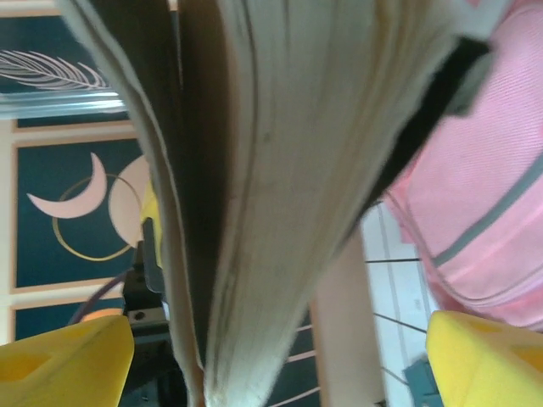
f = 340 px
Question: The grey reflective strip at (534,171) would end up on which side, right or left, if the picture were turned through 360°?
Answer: Right.

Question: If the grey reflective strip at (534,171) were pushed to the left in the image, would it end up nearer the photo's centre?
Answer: Yes.

